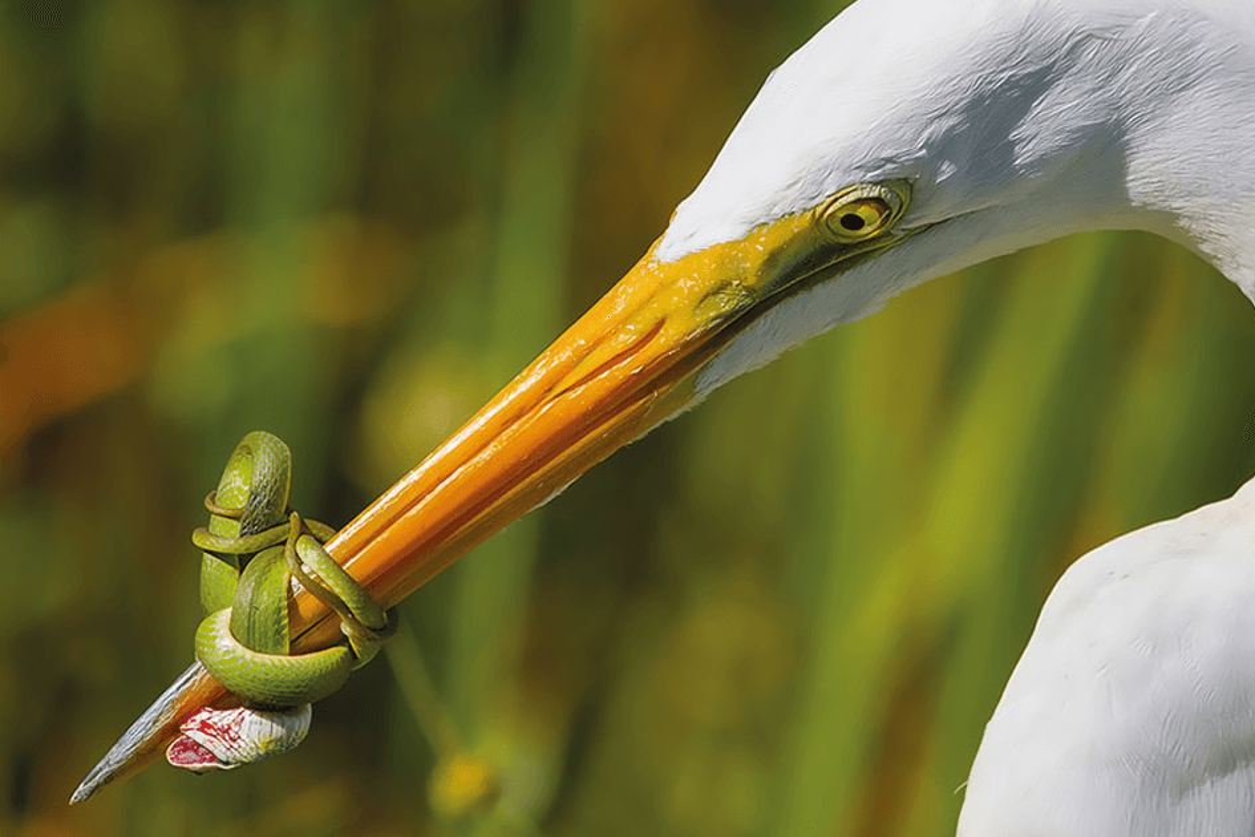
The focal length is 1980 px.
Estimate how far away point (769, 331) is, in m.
0.292
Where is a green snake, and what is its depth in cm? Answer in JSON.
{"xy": [260, 614], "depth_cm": 28.0}
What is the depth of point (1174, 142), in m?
0.275
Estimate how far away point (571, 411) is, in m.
0.288
